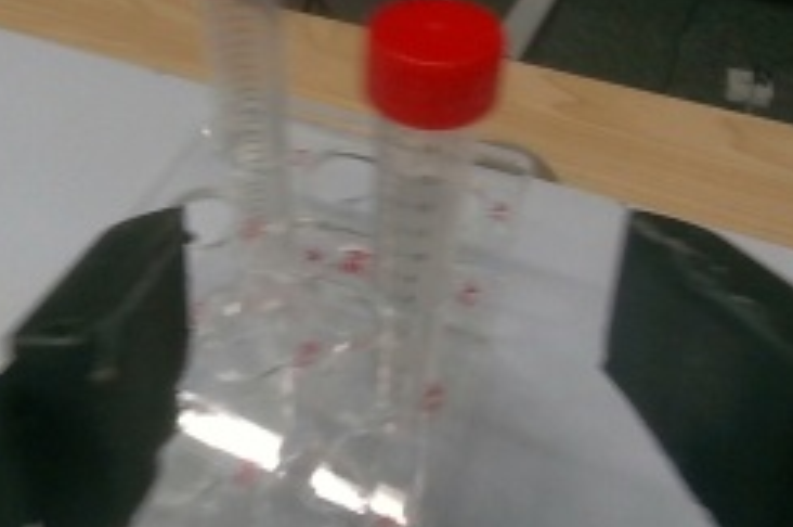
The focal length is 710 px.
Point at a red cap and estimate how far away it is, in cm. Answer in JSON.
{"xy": [433, 34], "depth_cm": 10.1}
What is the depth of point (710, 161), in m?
0.29
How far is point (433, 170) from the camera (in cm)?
11.1
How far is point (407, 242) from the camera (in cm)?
12.5
